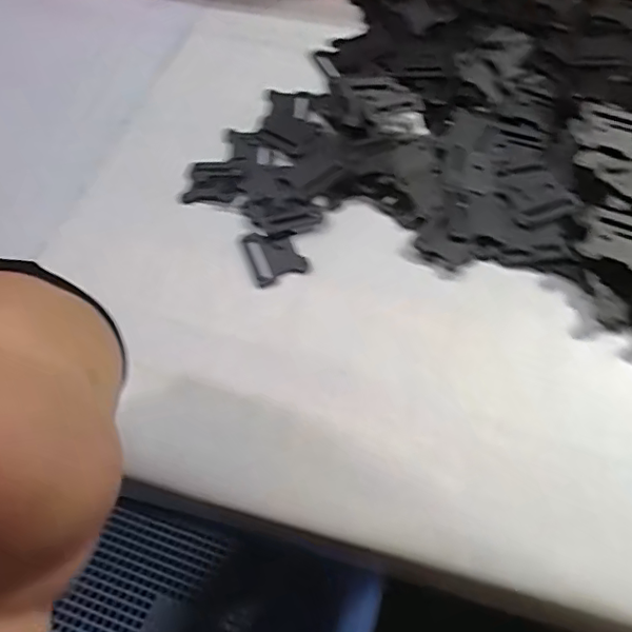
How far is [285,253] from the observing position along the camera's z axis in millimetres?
459

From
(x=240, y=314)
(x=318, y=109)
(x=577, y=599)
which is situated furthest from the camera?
(x=318, y=109)

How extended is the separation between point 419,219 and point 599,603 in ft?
0.94

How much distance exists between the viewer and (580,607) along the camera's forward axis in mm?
342

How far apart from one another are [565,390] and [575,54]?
0.33 m

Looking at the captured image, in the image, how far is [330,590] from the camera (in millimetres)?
488

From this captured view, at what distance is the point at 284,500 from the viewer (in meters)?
0.37

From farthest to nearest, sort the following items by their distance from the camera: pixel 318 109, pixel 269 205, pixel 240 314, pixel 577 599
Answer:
pixel 318 109, pixel 269 205, pixel 240 314, pixel 577 599

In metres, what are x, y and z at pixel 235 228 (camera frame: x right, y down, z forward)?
(-0.065, -0.071, 0.477)

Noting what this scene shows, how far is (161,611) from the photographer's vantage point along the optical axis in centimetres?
49.4

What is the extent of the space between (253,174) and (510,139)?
0.733 feet

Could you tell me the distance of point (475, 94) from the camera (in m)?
0.54

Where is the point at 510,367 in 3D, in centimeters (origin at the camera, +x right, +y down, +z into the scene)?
(13.7, 3.6, 41.6)

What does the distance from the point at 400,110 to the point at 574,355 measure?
256 millimetres

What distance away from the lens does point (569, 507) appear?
1.200 ft

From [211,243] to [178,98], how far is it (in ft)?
0.66

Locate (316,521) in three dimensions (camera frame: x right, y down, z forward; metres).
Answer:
(0.000, 0.127, 0.365)

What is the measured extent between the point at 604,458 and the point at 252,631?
0.31 metres

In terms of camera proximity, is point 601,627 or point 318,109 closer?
point 601,627

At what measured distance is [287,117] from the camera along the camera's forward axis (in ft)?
1.77

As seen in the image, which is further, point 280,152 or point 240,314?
point 280,152

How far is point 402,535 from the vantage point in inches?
14.06

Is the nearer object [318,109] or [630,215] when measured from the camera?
[630,215]
